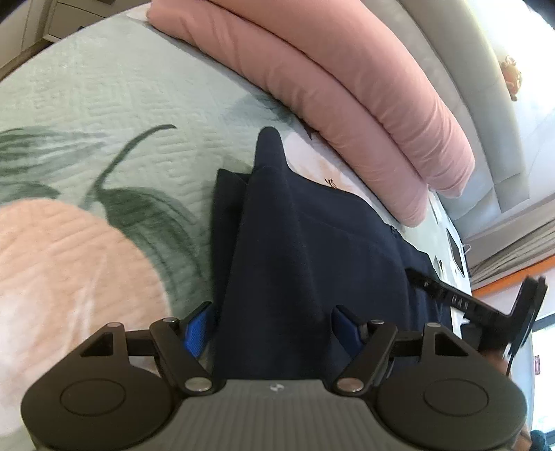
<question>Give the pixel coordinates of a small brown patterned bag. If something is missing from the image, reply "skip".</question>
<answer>skip</answer>
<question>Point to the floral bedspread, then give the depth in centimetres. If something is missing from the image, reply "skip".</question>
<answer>(103, 104), 14.4 cm</answer>
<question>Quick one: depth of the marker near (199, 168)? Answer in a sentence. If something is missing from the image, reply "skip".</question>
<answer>skip</answer>
